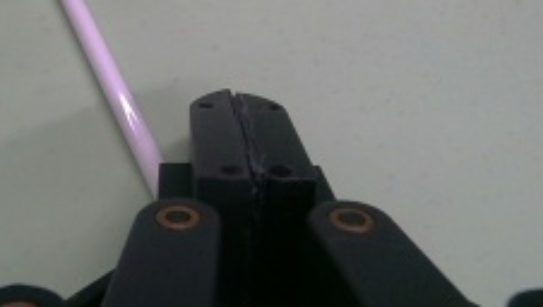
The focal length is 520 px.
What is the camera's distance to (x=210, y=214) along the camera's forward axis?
0.075 m

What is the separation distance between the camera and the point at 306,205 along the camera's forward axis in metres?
0.083

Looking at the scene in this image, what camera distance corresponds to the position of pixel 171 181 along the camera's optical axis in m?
0.088

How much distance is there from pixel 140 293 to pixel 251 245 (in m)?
0.028

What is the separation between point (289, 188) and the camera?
0.081 meters

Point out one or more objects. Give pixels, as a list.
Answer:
- inner chopstick [94,63]

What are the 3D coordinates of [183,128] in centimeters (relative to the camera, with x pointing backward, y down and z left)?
(-13.1, -0.6, 2.3)

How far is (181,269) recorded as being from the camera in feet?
0.208

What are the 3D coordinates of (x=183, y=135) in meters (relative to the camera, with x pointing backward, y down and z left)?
(-0.131, -0.005, 0.023)

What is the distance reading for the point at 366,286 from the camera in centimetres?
6.4

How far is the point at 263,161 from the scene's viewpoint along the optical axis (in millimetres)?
85

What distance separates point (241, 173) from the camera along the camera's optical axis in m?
0.081
